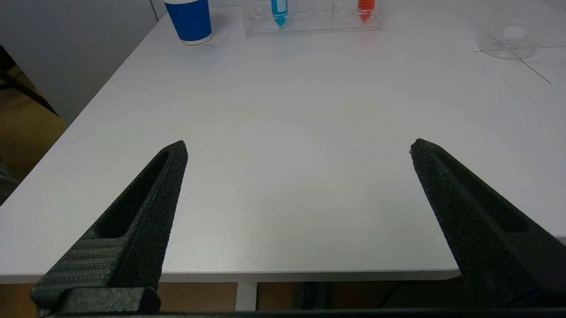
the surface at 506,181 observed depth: 262 millimetres.
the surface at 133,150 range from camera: 327 millimetres.
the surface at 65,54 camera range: 765 millimetres.
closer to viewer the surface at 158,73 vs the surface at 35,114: The surface at 158,73.
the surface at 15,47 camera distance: 751 millimetres.
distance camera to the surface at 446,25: 493 millimetres.
